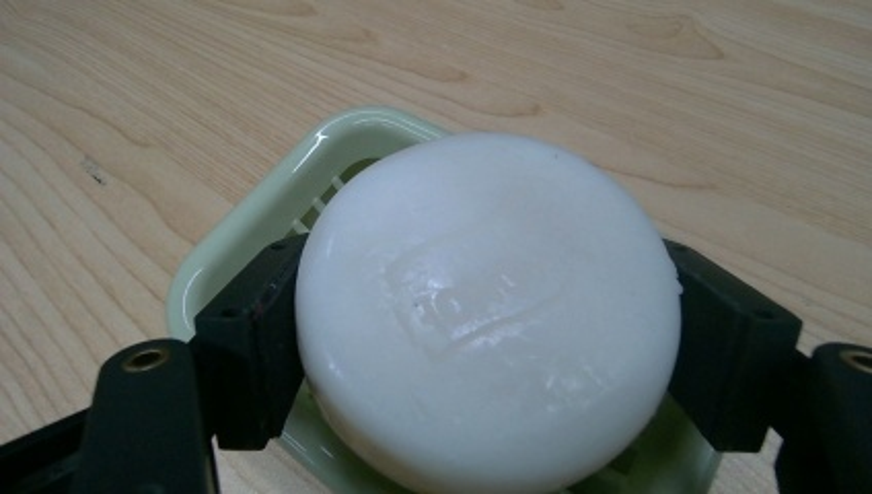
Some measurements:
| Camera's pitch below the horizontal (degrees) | 62° |
